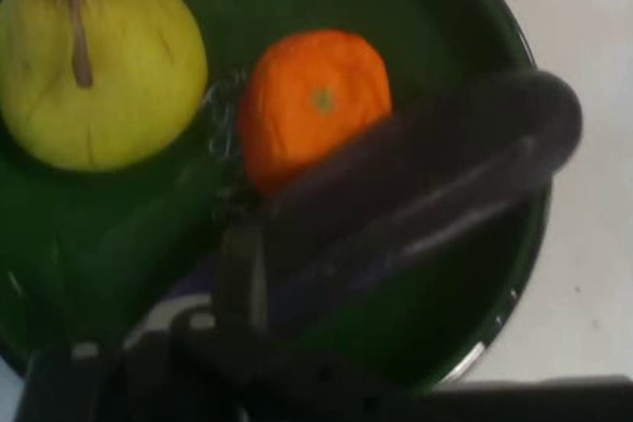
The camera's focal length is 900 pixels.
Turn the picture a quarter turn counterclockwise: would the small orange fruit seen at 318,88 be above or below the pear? Above
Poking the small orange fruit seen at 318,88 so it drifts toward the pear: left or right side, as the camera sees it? Right
